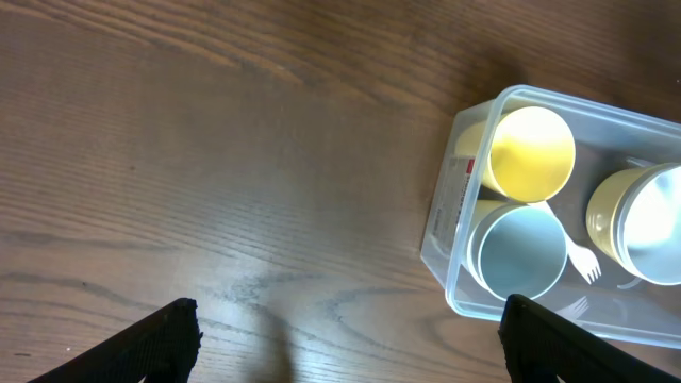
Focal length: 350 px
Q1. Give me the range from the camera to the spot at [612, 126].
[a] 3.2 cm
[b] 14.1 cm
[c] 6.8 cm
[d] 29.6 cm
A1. d

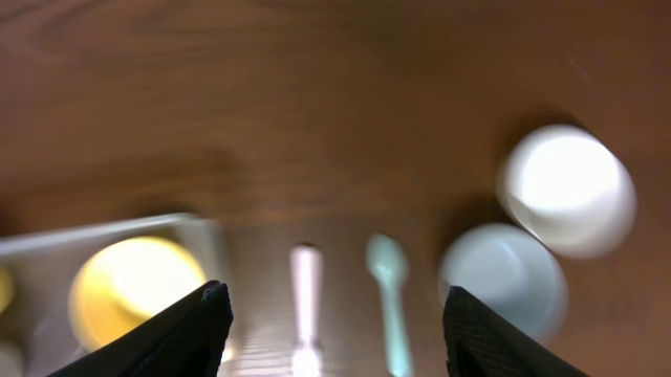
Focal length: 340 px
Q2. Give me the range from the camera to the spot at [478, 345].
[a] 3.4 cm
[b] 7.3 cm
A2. b

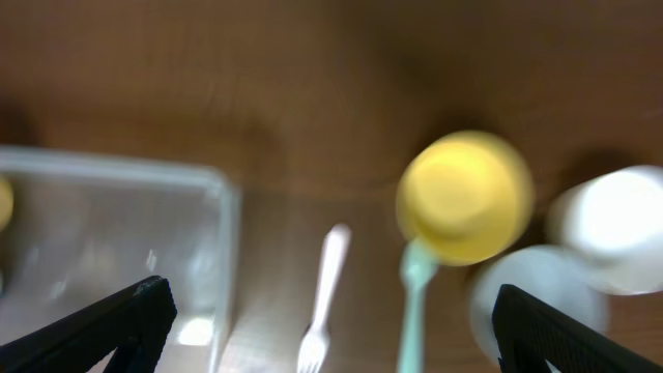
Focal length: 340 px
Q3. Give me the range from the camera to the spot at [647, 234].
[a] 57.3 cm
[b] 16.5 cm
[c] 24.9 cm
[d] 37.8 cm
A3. d

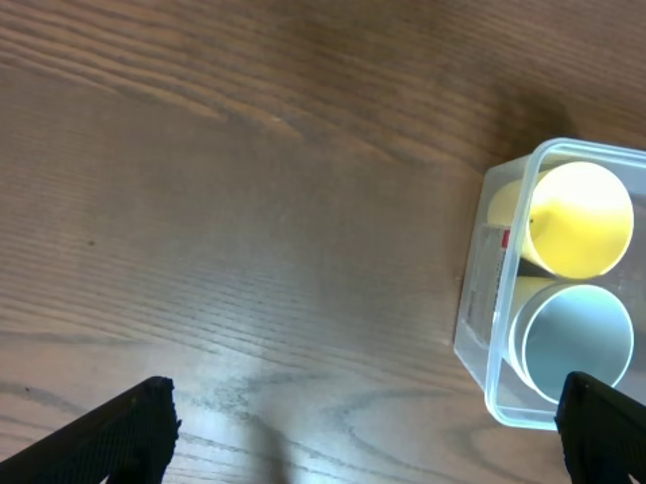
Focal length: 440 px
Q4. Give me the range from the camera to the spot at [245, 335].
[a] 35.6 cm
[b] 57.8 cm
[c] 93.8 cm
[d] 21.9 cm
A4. a

